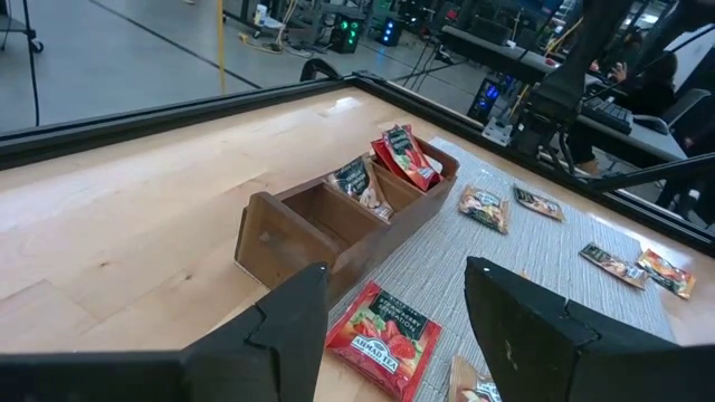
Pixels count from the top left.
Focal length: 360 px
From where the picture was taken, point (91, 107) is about 194.5 centimeters away.
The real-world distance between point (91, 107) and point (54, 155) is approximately 210.0 centimeters.
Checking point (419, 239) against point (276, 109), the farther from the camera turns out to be point (276, 109).
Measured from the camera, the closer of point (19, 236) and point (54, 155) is point (19, 236).
